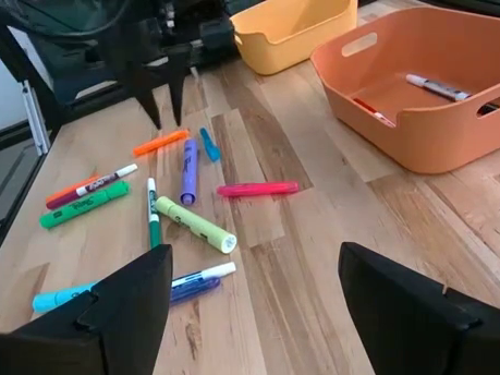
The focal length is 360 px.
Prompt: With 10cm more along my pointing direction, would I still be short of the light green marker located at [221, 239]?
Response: yes

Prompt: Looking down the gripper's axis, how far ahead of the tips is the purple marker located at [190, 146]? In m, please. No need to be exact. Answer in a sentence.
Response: The gripper's remaining advance to be level with the purple marker located at [190, 146] is 0.37m.

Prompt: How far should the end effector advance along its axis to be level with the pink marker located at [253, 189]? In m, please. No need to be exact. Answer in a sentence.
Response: For the fingertips to be even with the pink marker located at [253, 189], the arm must advance 0.26m.

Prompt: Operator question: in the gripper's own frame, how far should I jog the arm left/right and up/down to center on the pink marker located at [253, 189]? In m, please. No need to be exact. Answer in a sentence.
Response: To center the pink marker located at [253, 189] on the tool axis, the gripper moves 0.02m right and 0.07m down.

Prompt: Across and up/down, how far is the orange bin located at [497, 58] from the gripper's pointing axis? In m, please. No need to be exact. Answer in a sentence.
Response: The in-plane displacement from the gripper axis to the orange bin located at [497, 58] amounts to 0.25m right and 0.06m up.

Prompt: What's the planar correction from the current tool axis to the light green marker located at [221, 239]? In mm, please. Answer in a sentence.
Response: Aligning the claw with the light green marker located at [221, 239] in the gripper's own frame takes 16mm left and 95mm down.

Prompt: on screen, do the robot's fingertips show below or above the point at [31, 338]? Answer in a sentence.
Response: In the picture, the robot's fingertips are above the point at [31, 338].

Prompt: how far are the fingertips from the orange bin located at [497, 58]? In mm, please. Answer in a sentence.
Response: The distance from the fingertips to the orange bin located at [497, 58] is 368mm.

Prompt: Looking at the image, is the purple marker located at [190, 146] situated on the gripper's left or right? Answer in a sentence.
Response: To center on the purple marker located at [190, 146], the arm must translate left.

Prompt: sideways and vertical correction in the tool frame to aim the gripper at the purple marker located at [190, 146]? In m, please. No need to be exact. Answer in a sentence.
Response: The sideways and vertical offset from the gripper's axis to the purple marker located at [190, 146] is 0.06m left and 0.05m down.

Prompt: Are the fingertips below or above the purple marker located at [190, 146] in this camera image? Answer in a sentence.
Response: In the camera image, the fingertips are below the purple marker located at [190, 146].

